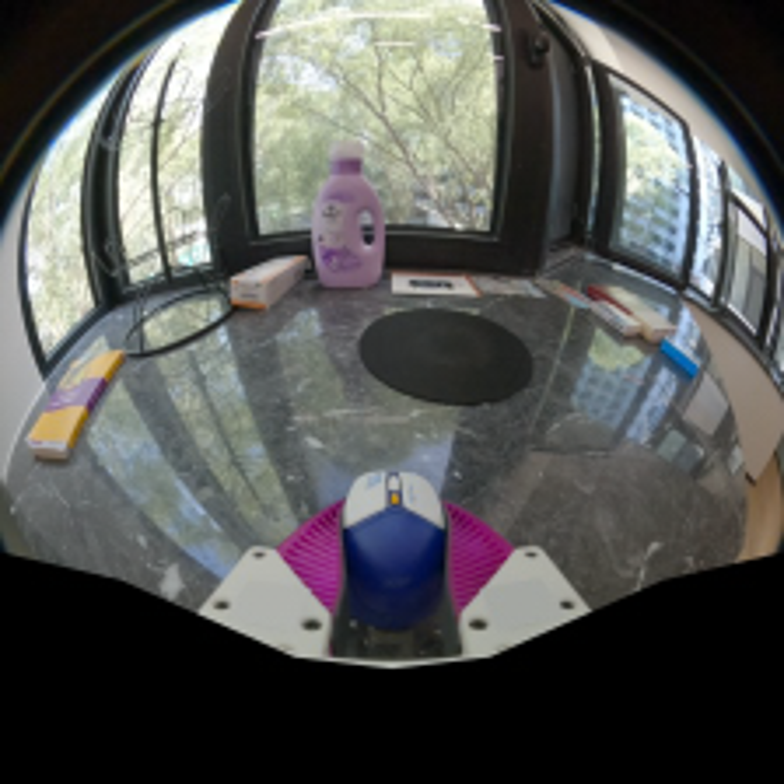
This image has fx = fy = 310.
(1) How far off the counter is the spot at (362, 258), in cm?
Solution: Relative to the counter, the height of the spot at (362, 258) is 5.5 cm.
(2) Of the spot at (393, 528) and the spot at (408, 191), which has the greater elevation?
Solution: Of the spot at (393, 528) and the spot at (408, 191), the spot at (408, 191) is higher.
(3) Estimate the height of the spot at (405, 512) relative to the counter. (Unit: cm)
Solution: Measured up from the counter, the spot at (405, 512) is at 7.5 cm.
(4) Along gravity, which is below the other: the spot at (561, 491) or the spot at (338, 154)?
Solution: The one that's lower is the spot at (561, 491).
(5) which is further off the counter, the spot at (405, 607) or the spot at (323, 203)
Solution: Of the spot at (405, 607) and the spot at (323, 203), the spot at (323, 203) is higher.
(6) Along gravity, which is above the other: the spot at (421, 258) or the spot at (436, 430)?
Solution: The one that's higher is the spot at (421, 258).
